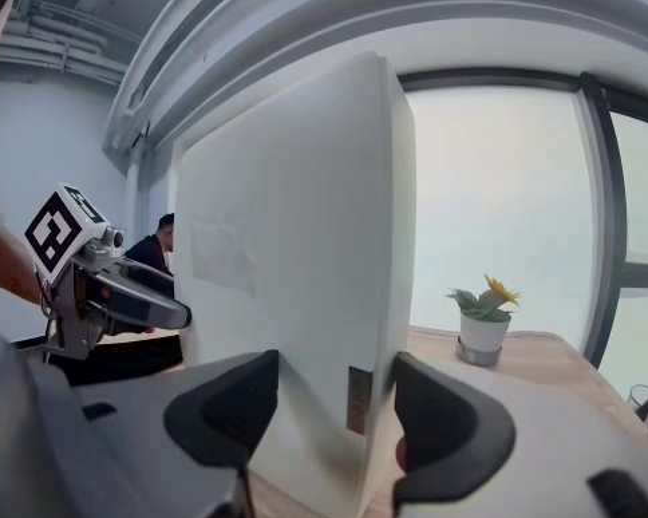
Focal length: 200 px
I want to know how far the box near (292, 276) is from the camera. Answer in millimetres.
Roughly 98mm.
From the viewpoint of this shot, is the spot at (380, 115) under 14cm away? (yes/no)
yes
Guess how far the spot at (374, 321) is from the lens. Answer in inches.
That's 3.1in.
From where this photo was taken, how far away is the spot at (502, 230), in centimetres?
It's 66.7cm away.
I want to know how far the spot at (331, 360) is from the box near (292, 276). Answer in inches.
My estimate is 1.7in.
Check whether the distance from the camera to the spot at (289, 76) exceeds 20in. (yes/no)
yes
